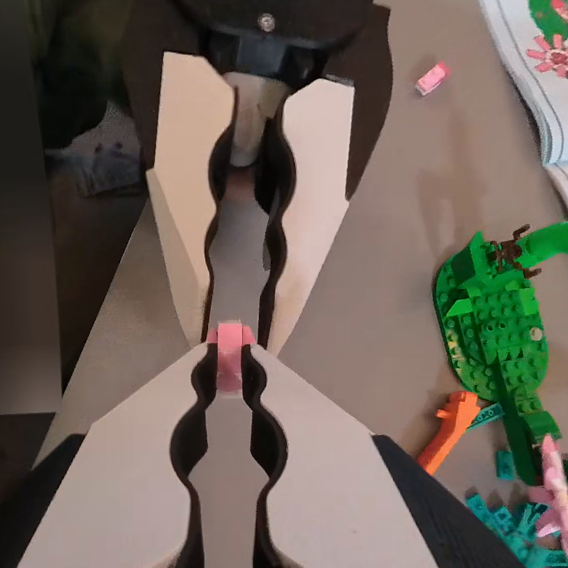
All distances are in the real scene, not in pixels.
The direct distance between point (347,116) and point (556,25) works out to 28 centimetres.
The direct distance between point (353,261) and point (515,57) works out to 18 centimetres.
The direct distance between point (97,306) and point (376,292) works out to 21 centimetres.
